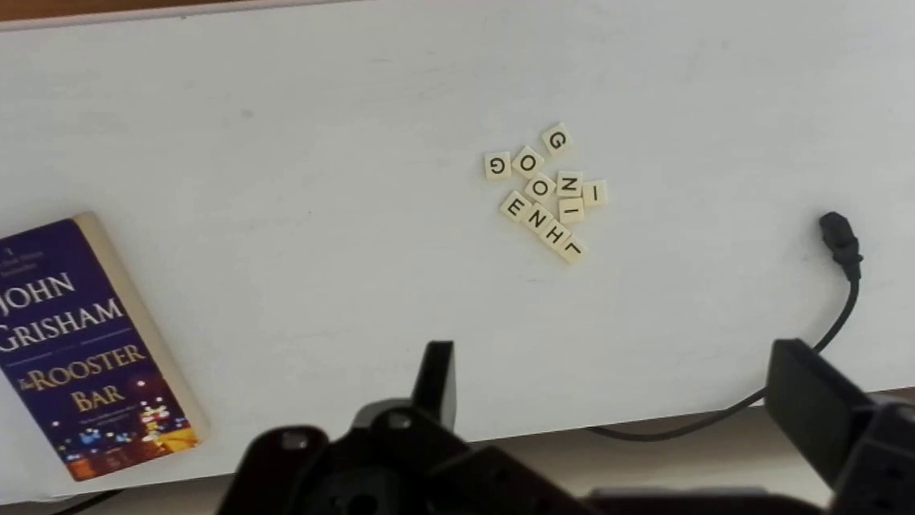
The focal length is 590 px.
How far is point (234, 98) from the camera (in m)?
0.409
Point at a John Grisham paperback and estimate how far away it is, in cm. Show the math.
Location: (77, 340)
Opposite edges: (16, 234), (139, 464)
Apparent size = sqrt((139 - 16)^2 + (464 - 234)^2) = 261 px
True size ≈ 19.1 cm
Depth = focal length * true size / apparent size = 590 * 19.1 / 261 = 43.2 cm
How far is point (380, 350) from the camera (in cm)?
47.9
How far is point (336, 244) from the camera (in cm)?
44.8
